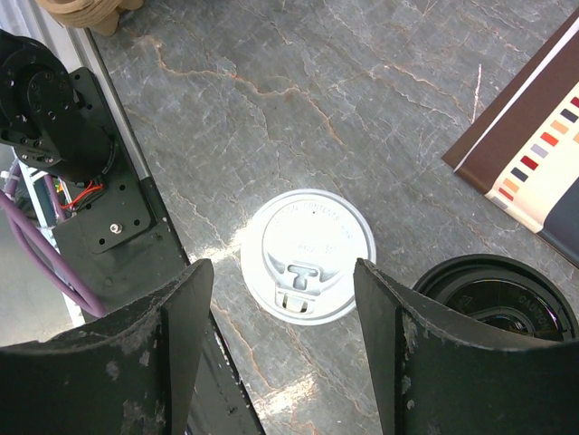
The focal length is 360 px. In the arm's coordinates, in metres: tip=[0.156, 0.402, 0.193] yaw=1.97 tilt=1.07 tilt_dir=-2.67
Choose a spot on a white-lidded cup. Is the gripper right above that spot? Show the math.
White-lidded cup: at (308, 245)
Spot straight below the gripper: (300, 274)
Offset right in the image: about 0.006 m
Offset up in the image: about 0.018 m
Image right, in the arm's axes = (cos(yaw), sin(yaw)) = (cos(1.97), sin(1.97)) = (-0.389, 0.921)
Image up, in the arm's axes = (-sin(yaw), cos(yaw)) = (-0.921, -0.389)
Move = offset right * image right + offset up * image up = 0.006 * (-0.389, 0.921) + 0.018 * (-0.921, -0.389) = (-0.019, -0.001) m
Target = tip + move = (0.156, 0.402) + (-0.019, -0.001) = (0.137, 0.401) m
Length of the move = sqrt((-0.019)^2 + (-0.001)^2) = 0.019 m
Lined up (within 0.02 m)? 0.019 < 0.02, so yes
